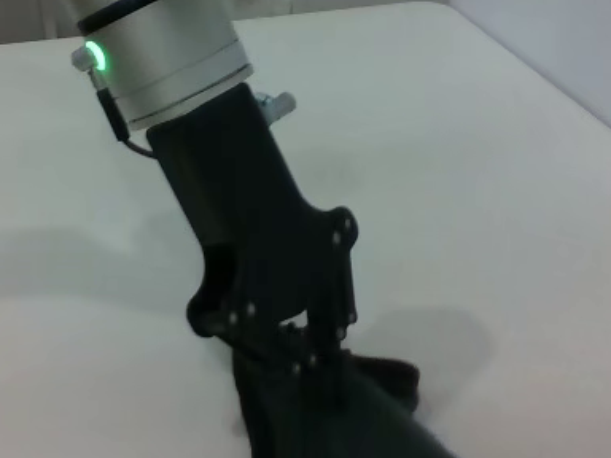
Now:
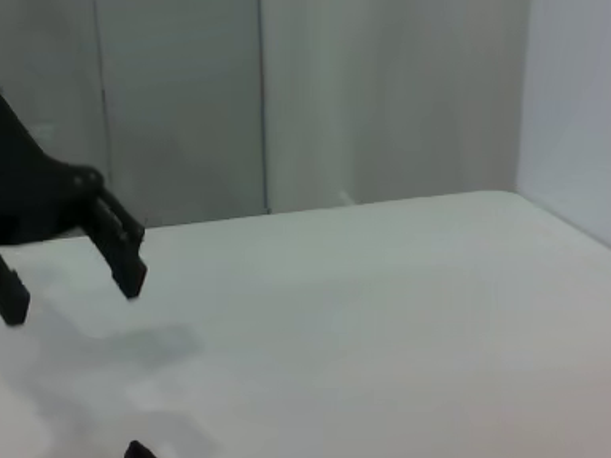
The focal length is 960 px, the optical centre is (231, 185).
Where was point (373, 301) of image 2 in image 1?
[289, 130]
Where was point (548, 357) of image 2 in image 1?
[462, 195]
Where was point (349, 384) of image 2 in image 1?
hidden
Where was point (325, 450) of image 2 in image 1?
hidden
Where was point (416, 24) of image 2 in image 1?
out of view
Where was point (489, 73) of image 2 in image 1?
out of view
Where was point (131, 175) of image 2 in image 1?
out of view
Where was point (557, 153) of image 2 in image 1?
out of view
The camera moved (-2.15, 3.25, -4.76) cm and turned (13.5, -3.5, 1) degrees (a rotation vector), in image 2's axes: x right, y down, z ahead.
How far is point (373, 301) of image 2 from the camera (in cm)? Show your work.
Match in image 1: (289, 130)
Lens distortion: small
With the camera's turn undone = (289, 130) rotated by (-13.5, 3.5, -1) degrees = (351, 357)
Parallax in y = 357 − 301 = 56 px
Pixels from centre = 357 − 185 = 172 px
Depth = (focal length × move down − pixels from centre × move ahead) ÷ parallax = (960 × 3.25 − 172 × (-4.76)) ÷ 56 = (3120 − (-818.72)) ÷ 56 = 3938.72 ÷ 56 = 70.3 cm
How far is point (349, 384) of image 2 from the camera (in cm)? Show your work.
Match in image 1: hidden, so can't triangulate
Depth ≈ 59.0 cm
